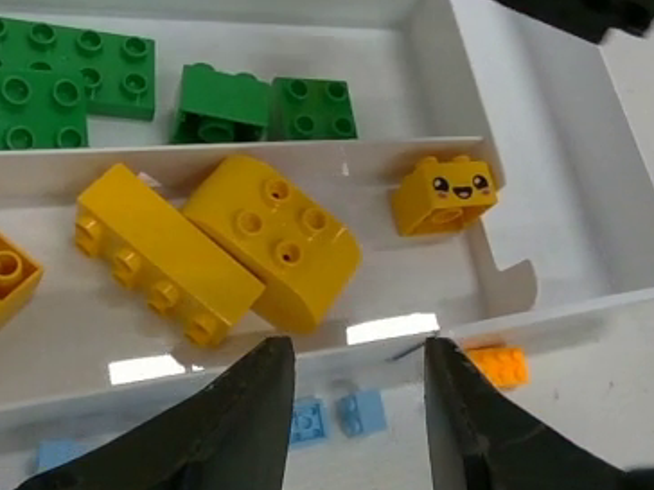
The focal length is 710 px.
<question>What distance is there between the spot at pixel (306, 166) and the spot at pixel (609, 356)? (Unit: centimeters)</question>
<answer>Around 16.9 cm.</answer>
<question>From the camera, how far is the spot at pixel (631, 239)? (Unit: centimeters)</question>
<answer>Looks like 32.3 cm.</answer>
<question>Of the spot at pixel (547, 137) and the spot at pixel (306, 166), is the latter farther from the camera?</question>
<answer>No.</answer>
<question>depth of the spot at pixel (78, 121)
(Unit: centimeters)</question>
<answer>That's 25.5 cm.</answer>
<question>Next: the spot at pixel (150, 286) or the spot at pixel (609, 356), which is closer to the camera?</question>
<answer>The spot at pixel (150, 286), by the look of it.</answer>
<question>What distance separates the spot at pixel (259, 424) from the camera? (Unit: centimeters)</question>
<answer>Maybe 10.8 cm.</answer>
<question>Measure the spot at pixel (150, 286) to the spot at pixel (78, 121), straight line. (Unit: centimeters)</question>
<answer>Somewhere around 6.5 cm.</answer>
